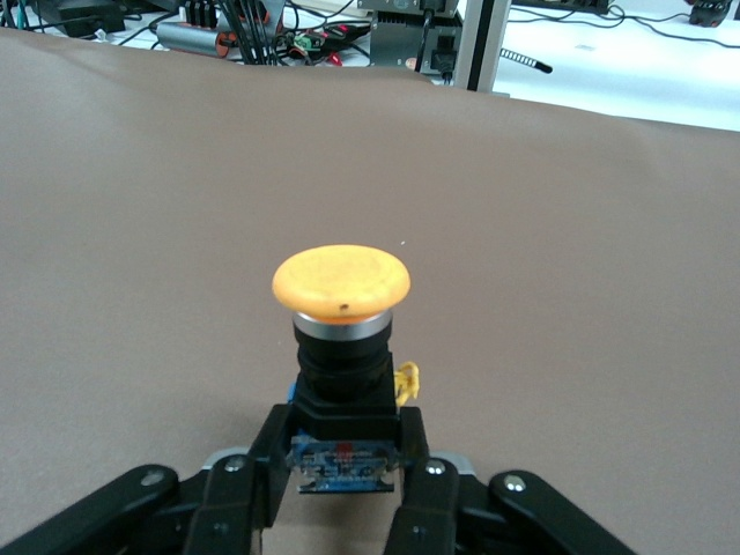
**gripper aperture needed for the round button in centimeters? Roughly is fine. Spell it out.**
Four centimetres

